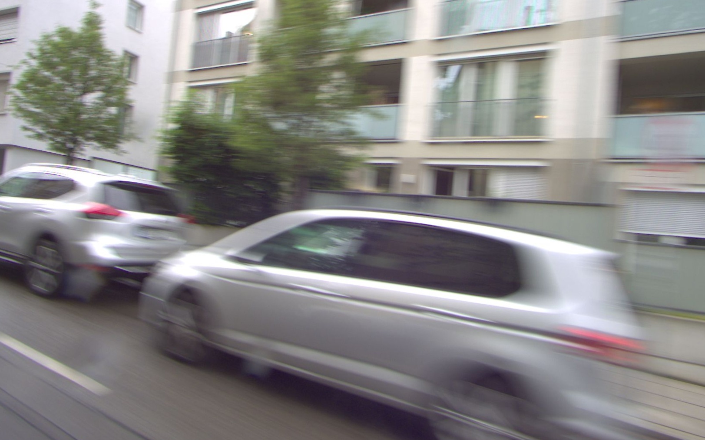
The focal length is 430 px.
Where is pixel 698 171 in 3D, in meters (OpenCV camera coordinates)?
(7.44, -1.01, 9.31)

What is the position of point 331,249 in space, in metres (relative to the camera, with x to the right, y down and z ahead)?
(-0.25, 0.34, 5.16)

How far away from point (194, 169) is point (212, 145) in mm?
749

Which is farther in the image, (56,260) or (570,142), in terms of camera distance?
(570,142)

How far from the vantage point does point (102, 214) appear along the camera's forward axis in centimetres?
540

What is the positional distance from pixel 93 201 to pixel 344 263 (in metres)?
3.88

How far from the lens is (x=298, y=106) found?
7.95 metres

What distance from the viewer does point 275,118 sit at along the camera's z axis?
887cm

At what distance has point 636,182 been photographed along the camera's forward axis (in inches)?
386

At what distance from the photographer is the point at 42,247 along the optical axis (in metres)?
5.64

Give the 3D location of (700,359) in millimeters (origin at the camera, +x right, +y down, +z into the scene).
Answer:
(4363, 1681, 5448)

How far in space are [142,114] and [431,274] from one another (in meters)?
25.4

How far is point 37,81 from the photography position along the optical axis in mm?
13180

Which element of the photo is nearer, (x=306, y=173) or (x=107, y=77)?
(x=306, y=173)

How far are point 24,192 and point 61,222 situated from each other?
1249 mm

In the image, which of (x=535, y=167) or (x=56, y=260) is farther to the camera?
(x=535, y=167)

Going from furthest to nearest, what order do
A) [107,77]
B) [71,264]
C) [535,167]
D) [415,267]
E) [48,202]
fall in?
[107,77]
[535,167]
[48,202]
[71,264]
[415,267]

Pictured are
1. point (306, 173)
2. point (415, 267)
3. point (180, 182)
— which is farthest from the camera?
point (180, 182)

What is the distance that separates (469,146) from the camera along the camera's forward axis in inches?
446

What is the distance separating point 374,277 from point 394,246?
282mm

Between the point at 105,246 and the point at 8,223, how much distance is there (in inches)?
75.9

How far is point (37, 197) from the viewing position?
6022mm

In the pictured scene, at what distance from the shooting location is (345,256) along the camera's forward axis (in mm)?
3479
